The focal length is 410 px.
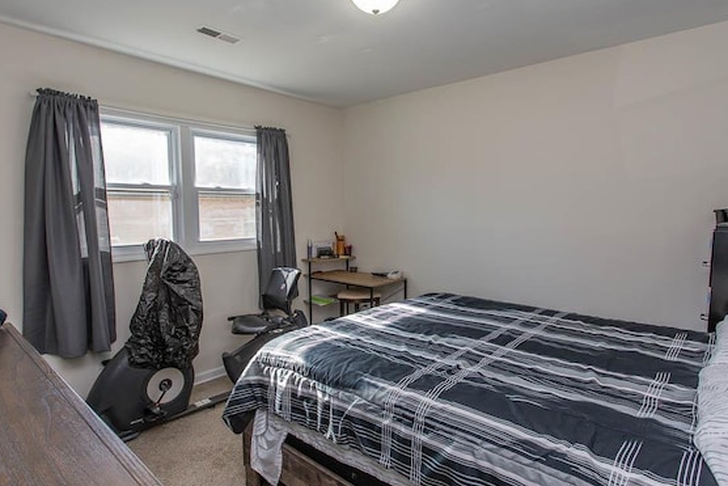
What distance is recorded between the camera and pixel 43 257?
2646mm

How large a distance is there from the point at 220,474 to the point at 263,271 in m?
1.80

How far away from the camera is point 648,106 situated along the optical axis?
8.60 ft

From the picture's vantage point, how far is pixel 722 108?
7.82 ft

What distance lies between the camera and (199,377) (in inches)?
136

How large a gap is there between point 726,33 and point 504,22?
4.28ft

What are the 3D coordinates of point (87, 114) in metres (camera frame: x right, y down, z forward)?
(-1.81, -0.84, 2.78)

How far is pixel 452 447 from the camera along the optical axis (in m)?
1.29

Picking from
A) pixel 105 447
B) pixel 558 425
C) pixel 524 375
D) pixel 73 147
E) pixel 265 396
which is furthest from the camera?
pixel 73 147

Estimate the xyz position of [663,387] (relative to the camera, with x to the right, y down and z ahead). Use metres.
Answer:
(1.11, 0.53, 1.47)

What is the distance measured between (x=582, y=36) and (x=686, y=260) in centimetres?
157

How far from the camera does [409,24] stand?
2441 millimetres

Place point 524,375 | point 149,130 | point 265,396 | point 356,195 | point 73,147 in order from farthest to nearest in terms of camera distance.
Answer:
point 356,195 → point 149,130 → point 73,147 → point 265,396 → point 524,375

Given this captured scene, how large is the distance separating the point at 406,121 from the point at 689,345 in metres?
2.88

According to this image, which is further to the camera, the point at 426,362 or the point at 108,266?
the point at 108,266

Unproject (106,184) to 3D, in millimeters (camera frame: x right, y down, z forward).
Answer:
(-1802, -412, 2963)

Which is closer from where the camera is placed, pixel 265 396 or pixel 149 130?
pixel 265 396

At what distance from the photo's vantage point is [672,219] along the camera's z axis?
2.56m

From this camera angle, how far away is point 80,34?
8.77 ft

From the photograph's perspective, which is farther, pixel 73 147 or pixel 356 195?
pixel 356 195

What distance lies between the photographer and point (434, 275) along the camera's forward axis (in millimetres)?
3821

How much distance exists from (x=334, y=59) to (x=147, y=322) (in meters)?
2.23

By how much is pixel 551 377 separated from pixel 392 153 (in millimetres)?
2913
